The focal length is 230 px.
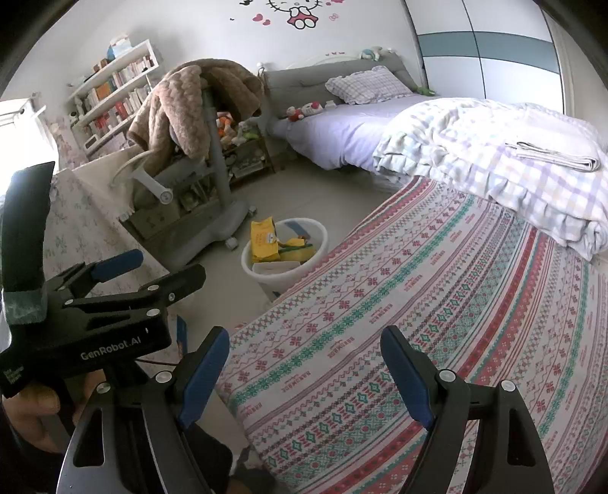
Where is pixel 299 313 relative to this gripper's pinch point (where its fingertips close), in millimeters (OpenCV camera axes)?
(-9, 29, 199)

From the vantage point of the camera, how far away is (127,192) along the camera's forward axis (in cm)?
79.2

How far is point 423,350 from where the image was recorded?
23.9 cm

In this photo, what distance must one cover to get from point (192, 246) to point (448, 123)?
45.04 inches

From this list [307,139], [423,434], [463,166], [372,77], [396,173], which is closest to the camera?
[423,434]

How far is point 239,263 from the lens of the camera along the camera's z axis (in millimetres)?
993

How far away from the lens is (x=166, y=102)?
62.0 centimetres

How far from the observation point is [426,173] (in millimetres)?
485

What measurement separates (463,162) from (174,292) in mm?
533

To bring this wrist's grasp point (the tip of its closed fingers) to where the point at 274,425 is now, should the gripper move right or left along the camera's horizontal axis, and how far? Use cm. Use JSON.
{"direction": "left", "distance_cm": 3.5}

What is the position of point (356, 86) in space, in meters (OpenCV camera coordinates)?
(0.386, -1.360, 1.346)

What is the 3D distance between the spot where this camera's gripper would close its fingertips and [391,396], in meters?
0.16

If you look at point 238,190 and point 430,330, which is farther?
point 238,190

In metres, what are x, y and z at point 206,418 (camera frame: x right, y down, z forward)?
(-0.287, 0.442, 0.536)

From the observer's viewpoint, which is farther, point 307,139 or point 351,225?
point 307,139

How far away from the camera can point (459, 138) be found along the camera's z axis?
399mm

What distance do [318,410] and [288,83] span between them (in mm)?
1925

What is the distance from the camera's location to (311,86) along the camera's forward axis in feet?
4.60

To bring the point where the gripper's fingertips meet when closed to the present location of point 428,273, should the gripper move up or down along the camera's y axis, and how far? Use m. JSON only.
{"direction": "up", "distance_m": 0.027}

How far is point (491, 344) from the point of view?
0.677ft

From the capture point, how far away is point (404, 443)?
16.9 centimetres

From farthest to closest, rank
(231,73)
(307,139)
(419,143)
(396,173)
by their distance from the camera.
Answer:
(307,139) > (231,73) > (396,173) > (419,143)

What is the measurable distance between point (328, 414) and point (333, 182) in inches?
50.70

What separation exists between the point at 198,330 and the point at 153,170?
693mm

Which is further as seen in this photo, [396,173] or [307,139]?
[307,139]

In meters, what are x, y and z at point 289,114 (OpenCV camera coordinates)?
(-0.101, -0.972, 1.263)

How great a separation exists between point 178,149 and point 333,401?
109.5 cm
